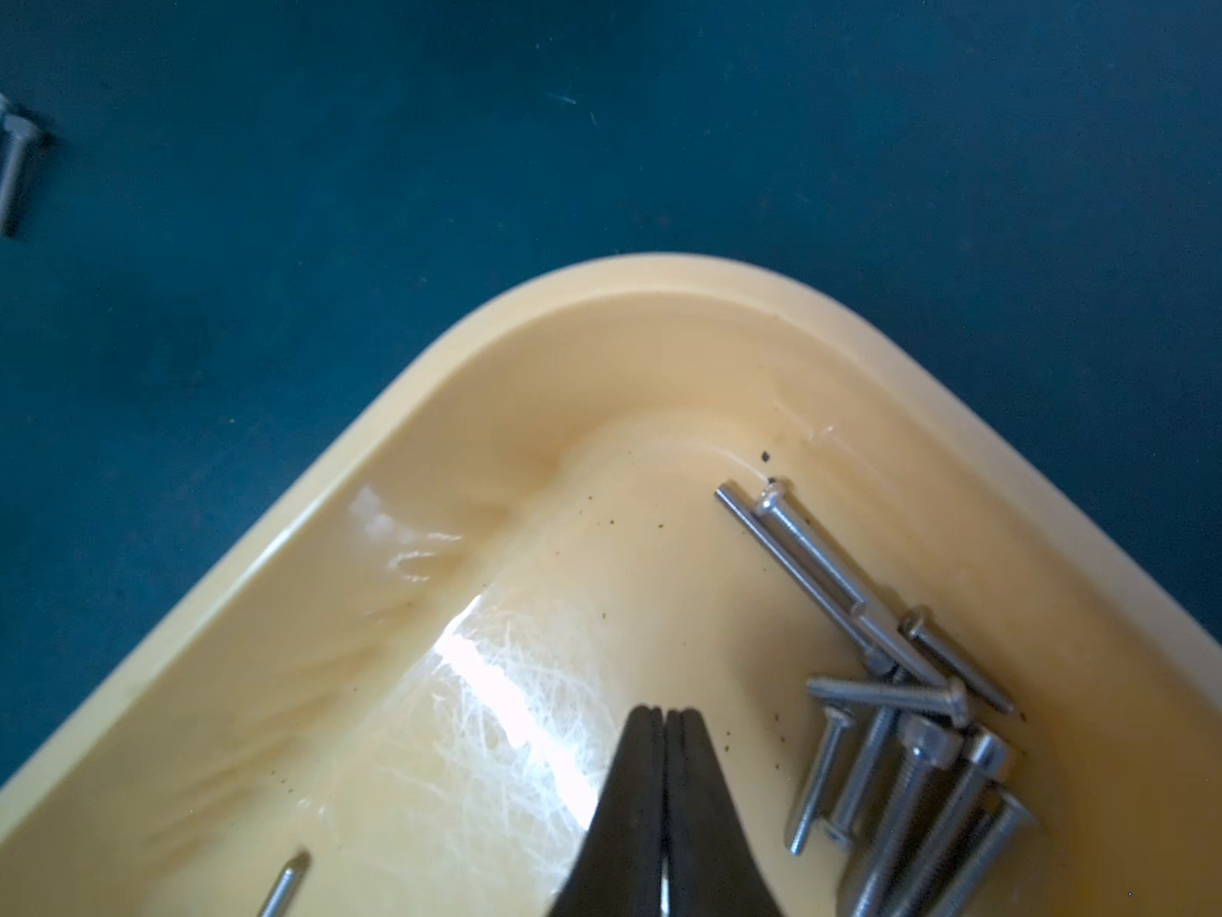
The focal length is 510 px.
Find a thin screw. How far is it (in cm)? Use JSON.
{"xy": [838, 720], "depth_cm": 12.4}
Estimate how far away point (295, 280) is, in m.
0.159
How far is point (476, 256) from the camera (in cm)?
15.4
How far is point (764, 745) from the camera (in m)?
0.128
